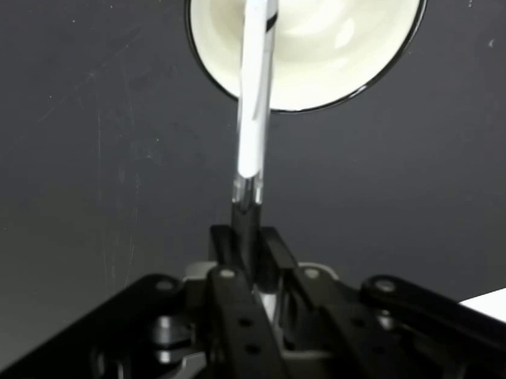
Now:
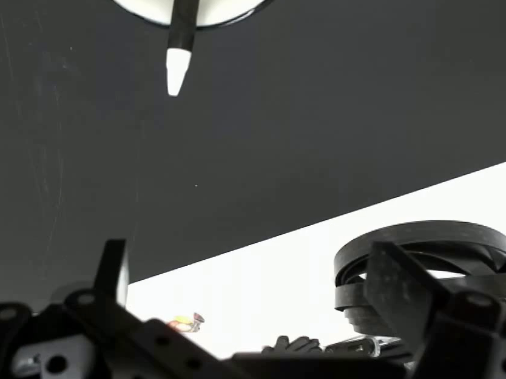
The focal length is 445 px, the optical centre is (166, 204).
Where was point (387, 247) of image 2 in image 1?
on the gripper
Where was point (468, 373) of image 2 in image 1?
on the gripper
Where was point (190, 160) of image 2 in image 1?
hidden
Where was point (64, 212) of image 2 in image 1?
hidden
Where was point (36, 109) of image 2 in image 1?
[116, 197]
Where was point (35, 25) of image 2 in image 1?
[128, 120]
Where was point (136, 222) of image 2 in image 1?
hidden
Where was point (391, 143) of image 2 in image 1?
[475, 235]
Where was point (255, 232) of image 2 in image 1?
hidden
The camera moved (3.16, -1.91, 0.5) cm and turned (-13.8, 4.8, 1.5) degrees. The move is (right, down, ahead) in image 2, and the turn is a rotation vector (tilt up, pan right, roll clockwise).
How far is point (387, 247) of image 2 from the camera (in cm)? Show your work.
Match in image 1: it moves with the camera, so can't triangulate
Depth by eye ≈ 14.9 cm
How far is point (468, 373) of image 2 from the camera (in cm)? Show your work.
Match in image 1: it moves with the camera, so can't triangulate
Depth by eye ≈ 8.2 cm
